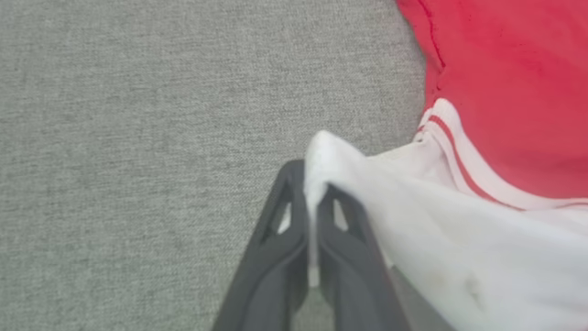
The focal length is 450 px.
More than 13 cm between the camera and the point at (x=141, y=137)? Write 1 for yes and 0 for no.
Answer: 1
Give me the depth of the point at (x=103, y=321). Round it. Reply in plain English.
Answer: Close to 16 cm.
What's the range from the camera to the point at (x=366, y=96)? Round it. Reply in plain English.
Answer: Close to 19 cm.
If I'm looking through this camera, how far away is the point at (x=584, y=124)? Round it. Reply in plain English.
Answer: 18 cm from the camera.
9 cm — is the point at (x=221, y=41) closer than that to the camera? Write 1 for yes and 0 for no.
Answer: 0
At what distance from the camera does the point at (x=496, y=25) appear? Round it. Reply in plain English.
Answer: Depth: 20 cm.
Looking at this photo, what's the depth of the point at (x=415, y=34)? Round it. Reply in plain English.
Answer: Estimated at 20 cm.
